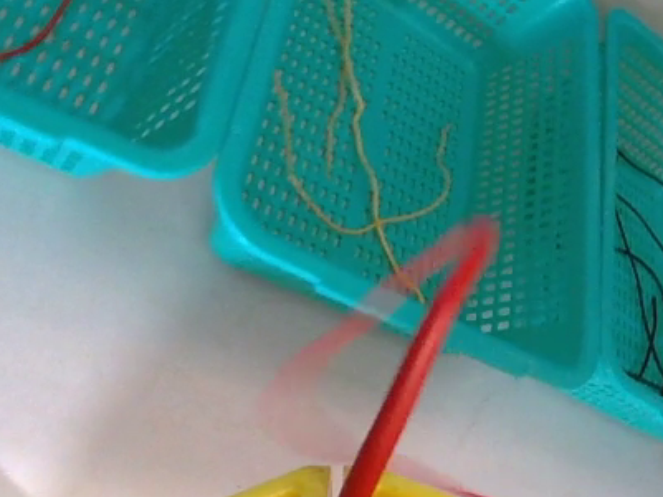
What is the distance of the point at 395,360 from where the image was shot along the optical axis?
44.6 centimetres

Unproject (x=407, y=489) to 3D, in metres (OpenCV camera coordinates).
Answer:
(0.010, 0.031, 0.082)

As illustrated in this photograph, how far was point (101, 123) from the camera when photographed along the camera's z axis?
0.378 metres

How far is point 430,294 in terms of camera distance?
47.2 centimetres

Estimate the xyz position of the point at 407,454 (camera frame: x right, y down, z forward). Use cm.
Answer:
(5.0, 13.6, 42.7)

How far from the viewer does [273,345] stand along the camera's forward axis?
15.66 inches

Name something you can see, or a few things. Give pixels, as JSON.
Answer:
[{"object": "red cable", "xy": [402, 393]}]

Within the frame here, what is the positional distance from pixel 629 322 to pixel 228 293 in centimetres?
40.2

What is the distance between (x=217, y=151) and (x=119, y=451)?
163 mm

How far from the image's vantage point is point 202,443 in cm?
35.5

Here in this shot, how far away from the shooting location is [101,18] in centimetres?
39.6

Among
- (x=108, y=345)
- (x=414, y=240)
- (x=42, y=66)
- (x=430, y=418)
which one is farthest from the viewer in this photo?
(x=414, y=240)

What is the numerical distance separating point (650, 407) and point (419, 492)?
0.392 metres

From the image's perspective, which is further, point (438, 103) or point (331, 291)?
point (438, 103)

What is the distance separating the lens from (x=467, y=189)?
53.0 centimetres

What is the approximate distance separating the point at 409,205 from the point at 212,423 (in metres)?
0.222

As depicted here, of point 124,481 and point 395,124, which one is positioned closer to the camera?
point 124,481

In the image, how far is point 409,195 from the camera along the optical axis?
495 mm
